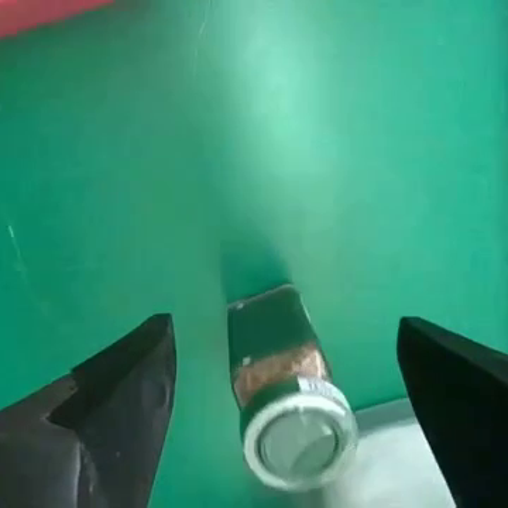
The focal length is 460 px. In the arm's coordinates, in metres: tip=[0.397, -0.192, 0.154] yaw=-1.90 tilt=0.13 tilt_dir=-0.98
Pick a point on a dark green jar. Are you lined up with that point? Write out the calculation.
Dark green jar: pixel (280, 395)
Where the gripper would land: (249, 222)
Gap right in the picture ≈ 0.004 m
Gap up in the picture ≈ -0.045 m
Picture right, in the arm's axes = (cos(yaw), sin(yaw)) = (cos(-1.90), sin(-1.90)) = (-0.323, -0.946)
Picture up, in the arm's axes = (-sin(yaw), cos(yaw)) = (0.946, -0.323)
Move = gap right × picture right + gap up × picture up = 0.004 × (-0.323, -0.946) + (-0.045) × (0.946, -0.323) = (-0.044, 0.011) m
New position = tip + move = (0.397, -0.192) + (-0.044, 0.011) = (0.353, -0.181) m
Length of the move = √((-0.044)² + 0.011²) = 0.045 m
Lined up (within 0.02 m)? 0.045 ≥ 0.02, so no
